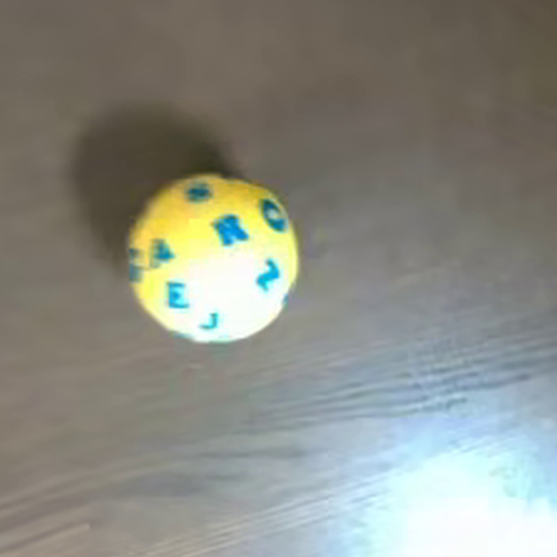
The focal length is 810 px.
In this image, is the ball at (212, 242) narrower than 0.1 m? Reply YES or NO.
YES
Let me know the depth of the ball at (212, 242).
0.291 m
